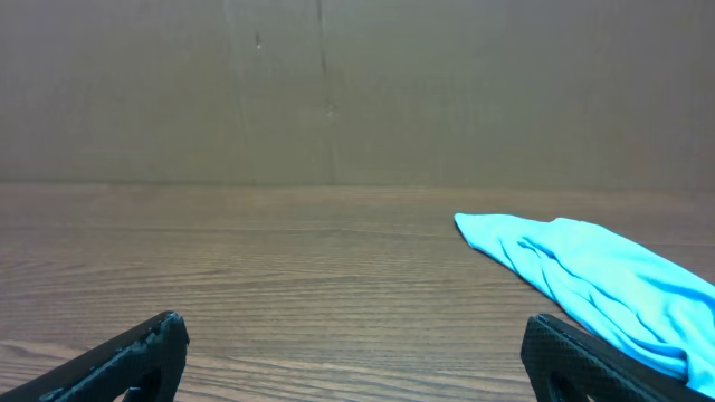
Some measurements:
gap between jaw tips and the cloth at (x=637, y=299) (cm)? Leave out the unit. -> 36.2
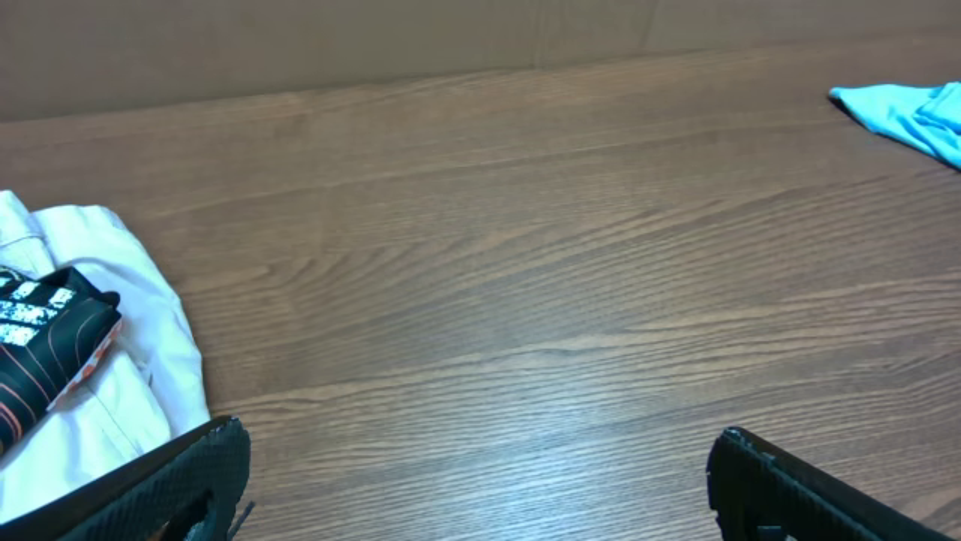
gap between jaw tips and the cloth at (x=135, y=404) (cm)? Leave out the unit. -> 30.4
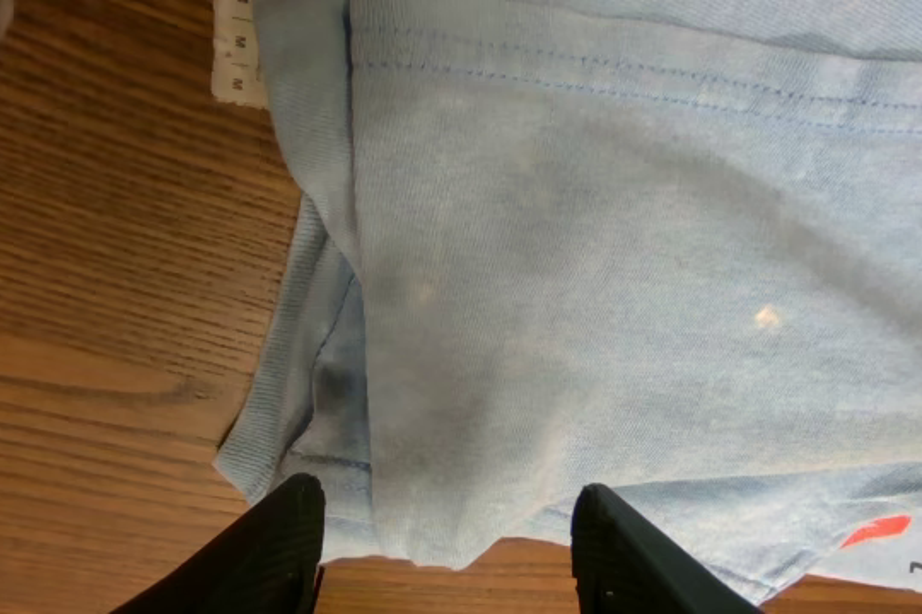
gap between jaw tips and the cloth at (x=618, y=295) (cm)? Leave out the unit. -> 7.9
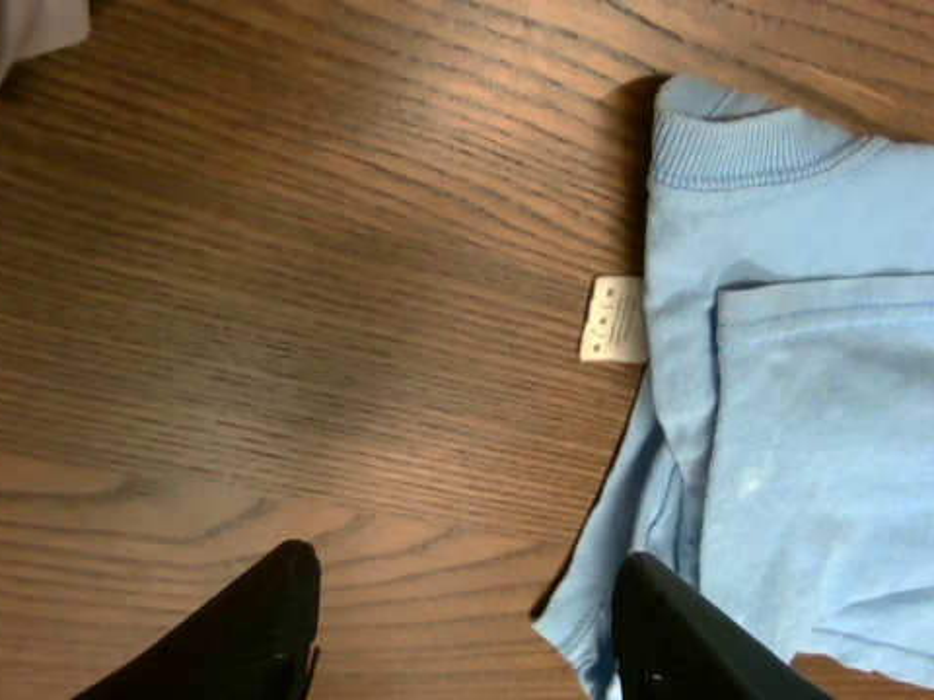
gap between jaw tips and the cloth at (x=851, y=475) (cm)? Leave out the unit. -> 15.8
